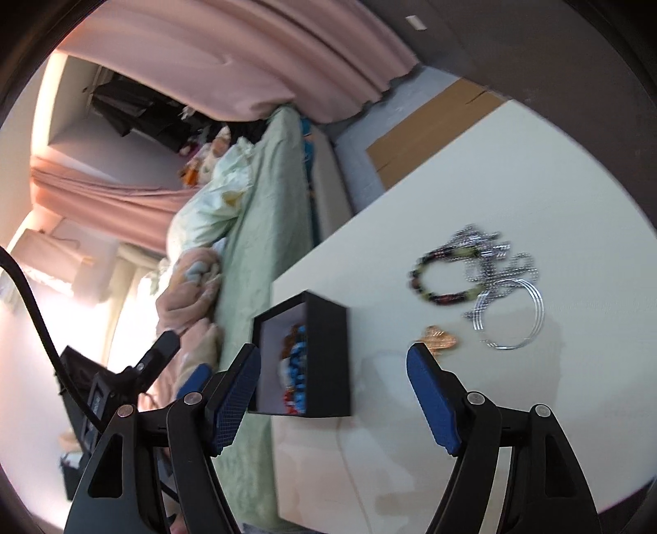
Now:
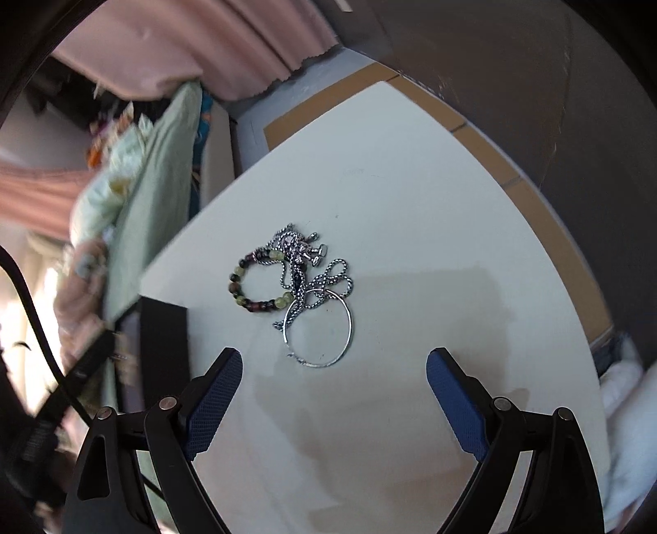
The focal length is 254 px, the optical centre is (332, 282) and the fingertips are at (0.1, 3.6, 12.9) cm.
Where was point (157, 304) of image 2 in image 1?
[320, 301]
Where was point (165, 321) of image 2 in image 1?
[328, 317]
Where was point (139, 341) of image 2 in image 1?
[305, 335]
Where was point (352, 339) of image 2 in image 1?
[542, 322]
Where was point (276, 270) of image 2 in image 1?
[459, 266]
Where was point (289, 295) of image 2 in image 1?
[480, 286]
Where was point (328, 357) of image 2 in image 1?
[518, 339]
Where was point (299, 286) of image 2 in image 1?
[490, 278]
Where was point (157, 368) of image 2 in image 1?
[320, 364]
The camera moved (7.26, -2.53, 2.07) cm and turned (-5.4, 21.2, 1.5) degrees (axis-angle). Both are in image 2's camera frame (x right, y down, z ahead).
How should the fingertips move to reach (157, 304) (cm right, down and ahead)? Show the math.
Match in image 1: (320, 301)
Lens distortion: too large to triangulate
Depth ≈ 20.5 cm
Right of the camera ≈ -17.2 cm
Down from the camera ≈ 2.2 cm
From the fingertips = (right, down, depth) - fingertips = (-17.2, 2.2, 20.5) - (0.1, 3.6, 12.9) = (-17.3, -1.4, 7.6) cm
Would closing now pinch that exact spot? no
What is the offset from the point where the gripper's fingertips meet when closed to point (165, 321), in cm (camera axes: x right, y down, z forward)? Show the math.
Match in image 1: (328, 317)
Lens distortion: too large to triangulate
Depth ≈ 20.9 cm
Right of the camera ≈ -16.4 cm
Down from the camera ≈ 3.8 cm
From the fingertips = (right, down, depth) - fingertips = (-16.4, 3.8, 20.9) - (0.1, 3.6, 12.9) = (-16.5, 0.2, 8.0) cm
Would closing now pinch that exact spot? no
